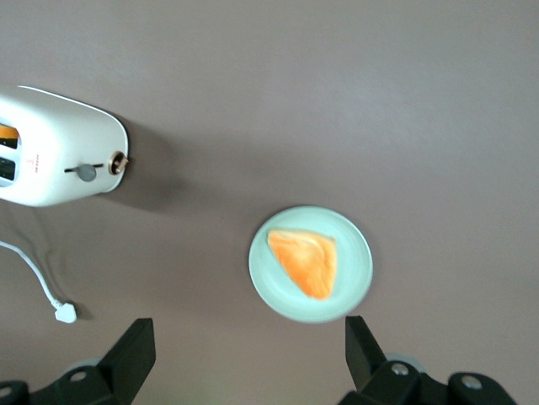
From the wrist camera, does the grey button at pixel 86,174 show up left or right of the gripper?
Left
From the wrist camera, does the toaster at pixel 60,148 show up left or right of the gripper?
Left
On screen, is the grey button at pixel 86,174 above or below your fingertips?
Above
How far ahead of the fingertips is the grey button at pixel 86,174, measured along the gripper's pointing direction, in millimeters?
About 282 mm
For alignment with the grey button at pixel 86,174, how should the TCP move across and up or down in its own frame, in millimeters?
Left by 240 mm, up by 56 mm
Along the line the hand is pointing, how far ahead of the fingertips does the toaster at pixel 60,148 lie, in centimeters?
About 25.6 cm
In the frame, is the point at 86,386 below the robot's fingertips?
Yes
